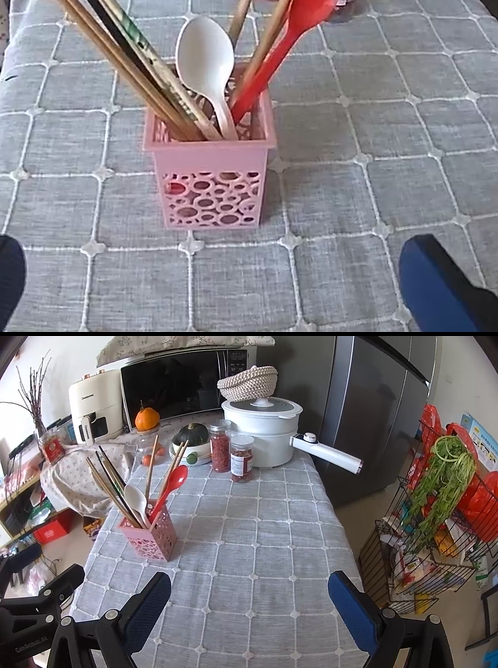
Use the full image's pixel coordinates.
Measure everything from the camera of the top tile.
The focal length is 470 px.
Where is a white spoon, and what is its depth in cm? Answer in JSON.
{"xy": [206, 66], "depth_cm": 27.9}
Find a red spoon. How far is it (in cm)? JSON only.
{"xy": [296, 21], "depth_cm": 28.9}
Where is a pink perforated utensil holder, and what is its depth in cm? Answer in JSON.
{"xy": [213, 176], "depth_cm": 29.0}
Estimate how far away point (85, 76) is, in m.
0.451
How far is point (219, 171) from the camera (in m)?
0.286
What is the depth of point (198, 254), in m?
0.321
